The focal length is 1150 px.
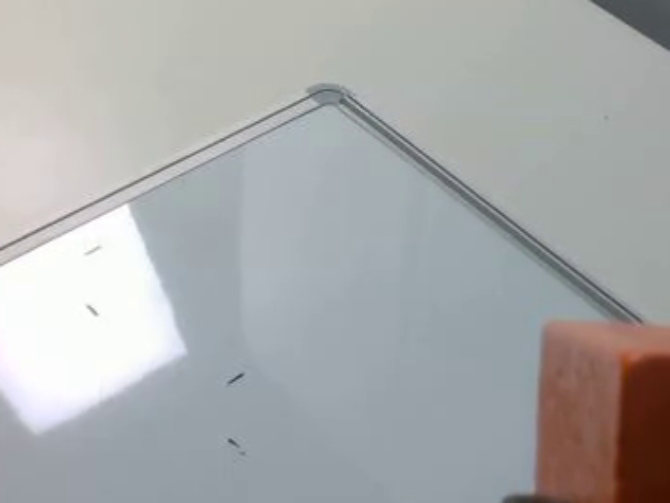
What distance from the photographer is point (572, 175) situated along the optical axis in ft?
2.376

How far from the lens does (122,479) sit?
1.791 feet

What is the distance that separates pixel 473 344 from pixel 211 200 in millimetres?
179

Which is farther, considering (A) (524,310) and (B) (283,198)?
(B) (283,198)

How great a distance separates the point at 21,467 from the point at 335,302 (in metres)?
0.184

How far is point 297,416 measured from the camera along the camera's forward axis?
0.575 metres

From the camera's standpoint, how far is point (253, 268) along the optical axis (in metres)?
0.645

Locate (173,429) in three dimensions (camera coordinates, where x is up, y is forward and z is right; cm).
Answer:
(-8.7, 56.6, -7.9)

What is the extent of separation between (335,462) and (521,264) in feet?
0.574

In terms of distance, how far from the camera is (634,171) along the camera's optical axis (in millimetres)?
732

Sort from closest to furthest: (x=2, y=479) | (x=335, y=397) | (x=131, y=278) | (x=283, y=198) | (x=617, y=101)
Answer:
(x=2, y=479) < (x=335, y=397) < (x=131, y=278) < (x=283, y=198) < (x=617, y=101)

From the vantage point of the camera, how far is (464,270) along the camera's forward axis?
0.654m

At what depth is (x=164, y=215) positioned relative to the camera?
670 millimetres

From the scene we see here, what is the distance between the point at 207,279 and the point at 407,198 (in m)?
0.135

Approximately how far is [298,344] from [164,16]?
31.1 cm

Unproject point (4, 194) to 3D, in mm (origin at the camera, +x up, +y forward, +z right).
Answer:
(33, 678, -191)

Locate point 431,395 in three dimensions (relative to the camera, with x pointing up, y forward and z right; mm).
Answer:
(-74, 590, 50)

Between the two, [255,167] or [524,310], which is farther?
[255,167]

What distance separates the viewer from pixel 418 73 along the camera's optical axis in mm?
787

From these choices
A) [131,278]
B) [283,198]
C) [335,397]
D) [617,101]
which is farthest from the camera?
[617,101]

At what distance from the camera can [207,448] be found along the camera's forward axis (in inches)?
22.05

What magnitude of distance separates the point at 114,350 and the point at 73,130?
18.2 centimetres

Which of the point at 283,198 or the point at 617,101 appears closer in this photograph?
the point at 283,198
